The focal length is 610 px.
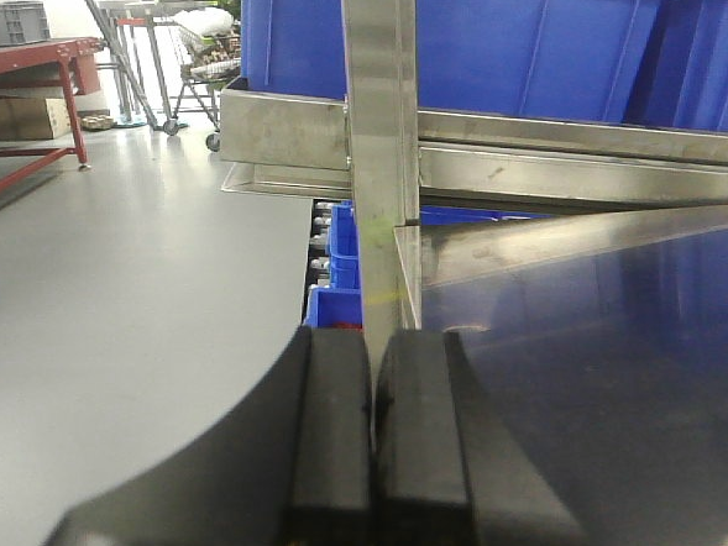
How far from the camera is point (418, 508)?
0.239 feet

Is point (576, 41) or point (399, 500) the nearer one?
point (399, 500)

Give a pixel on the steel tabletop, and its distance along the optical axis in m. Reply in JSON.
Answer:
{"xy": [595, 377], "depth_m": 0.339}

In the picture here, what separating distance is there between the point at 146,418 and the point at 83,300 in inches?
28.38

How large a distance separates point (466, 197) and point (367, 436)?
52.9 cm

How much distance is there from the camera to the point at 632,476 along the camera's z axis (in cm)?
26.1

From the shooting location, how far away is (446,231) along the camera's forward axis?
0.550 metres

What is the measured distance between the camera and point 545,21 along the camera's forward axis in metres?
0.637

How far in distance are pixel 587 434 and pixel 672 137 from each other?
437 mm

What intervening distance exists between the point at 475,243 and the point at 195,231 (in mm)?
2126

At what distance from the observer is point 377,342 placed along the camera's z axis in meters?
0.527

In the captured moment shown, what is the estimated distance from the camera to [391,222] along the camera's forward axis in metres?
0.582

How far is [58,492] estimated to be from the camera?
1.222 meters

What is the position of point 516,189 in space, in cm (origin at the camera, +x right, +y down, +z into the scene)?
(14.6, -8.0, 58.4)

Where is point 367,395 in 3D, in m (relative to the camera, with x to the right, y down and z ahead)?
(0.001, 0.019, 0.097)

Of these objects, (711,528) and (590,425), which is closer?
(711,528)

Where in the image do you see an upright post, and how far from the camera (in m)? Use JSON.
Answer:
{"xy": [378, 116], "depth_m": 0.538}

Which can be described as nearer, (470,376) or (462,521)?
(462,521)

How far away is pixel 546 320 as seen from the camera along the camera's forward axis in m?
0.397
